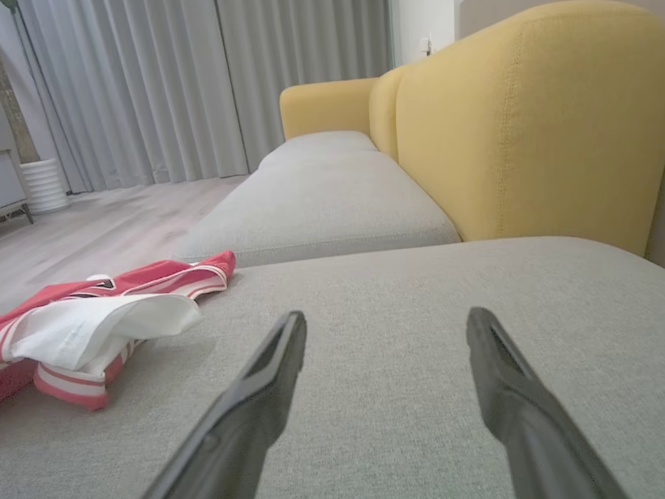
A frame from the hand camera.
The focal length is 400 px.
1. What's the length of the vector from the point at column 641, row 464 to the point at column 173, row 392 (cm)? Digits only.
30.4
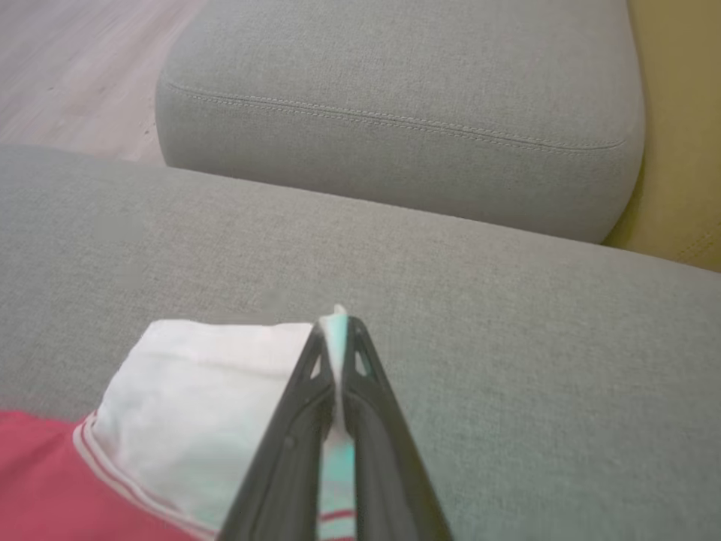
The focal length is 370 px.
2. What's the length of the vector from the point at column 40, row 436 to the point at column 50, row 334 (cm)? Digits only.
6.6
